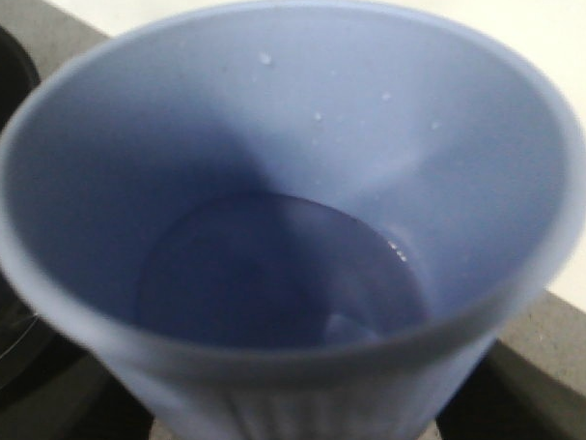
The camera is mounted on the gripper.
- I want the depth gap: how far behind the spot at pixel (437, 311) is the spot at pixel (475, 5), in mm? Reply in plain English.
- Close to 203 mm.
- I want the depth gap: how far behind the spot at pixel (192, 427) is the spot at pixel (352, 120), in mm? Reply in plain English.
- Close to 36 mm.
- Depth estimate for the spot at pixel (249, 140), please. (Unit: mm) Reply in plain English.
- 116 mm or so.
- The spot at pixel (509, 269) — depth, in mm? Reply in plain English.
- Somewhere near 73 mm.
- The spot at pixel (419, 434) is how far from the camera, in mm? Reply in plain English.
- Maybe 81 mm.
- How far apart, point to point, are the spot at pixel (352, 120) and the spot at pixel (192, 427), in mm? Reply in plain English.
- roughly 71 mm
